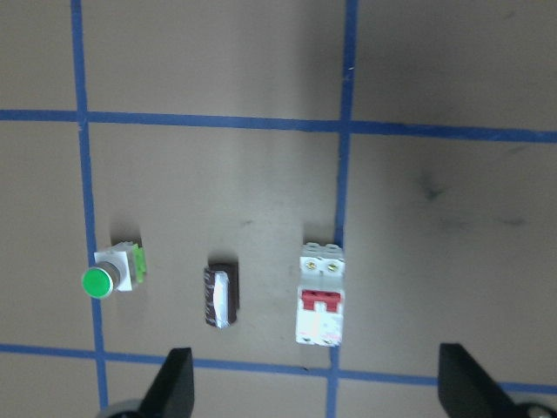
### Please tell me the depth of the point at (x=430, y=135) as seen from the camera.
around 34.4 centimetres

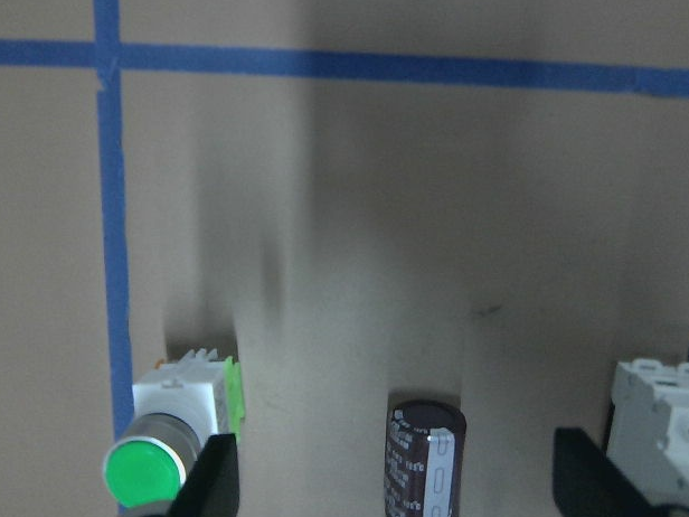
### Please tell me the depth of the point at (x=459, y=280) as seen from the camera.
around 20.3 centimetres

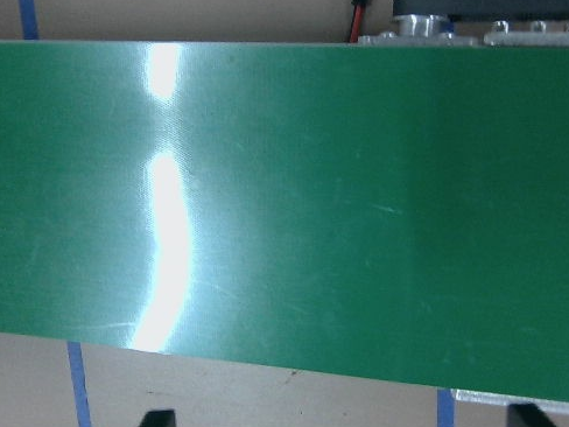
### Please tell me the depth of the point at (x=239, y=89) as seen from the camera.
around 24.0 centimetres

